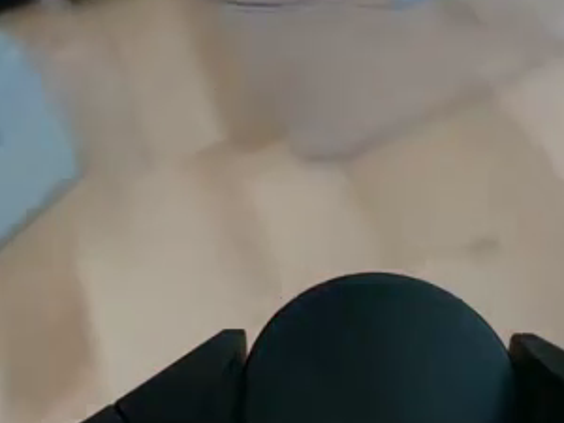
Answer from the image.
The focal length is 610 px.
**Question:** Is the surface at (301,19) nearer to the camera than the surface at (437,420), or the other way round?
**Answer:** the surface at (437,420)

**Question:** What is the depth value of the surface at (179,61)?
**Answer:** 38.2 centimeters

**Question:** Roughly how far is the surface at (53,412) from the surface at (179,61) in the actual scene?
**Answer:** 21.6 centimeters

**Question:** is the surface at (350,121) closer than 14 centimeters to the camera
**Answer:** no

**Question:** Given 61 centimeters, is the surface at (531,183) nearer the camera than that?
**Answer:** yes

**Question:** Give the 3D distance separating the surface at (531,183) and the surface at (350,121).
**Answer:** 9.8 centimeters

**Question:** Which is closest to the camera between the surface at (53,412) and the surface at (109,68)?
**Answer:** the surface at (53,412)

